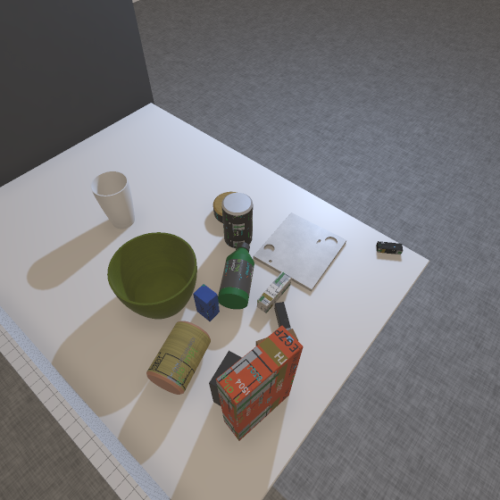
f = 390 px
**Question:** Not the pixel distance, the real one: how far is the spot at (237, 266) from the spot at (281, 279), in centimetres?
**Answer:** 10 centimetres

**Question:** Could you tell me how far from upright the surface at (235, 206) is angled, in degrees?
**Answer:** 90 degrees

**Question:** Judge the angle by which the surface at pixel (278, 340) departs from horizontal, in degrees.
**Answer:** 0 degrees

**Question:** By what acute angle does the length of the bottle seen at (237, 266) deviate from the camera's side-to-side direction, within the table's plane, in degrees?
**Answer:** 82 degrees

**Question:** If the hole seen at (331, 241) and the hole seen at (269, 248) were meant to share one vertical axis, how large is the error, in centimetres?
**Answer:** 15 centimetres

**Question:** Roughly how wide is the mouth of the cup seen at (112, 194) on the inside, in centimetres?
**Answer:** 8 centimetres

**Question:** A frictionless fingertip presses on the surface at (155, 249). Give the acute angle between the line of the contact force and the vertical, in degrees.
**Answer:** 78 degrees

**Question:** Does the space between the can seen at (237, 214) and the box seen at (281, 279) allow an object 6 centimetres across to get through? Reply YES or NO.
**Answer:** YES

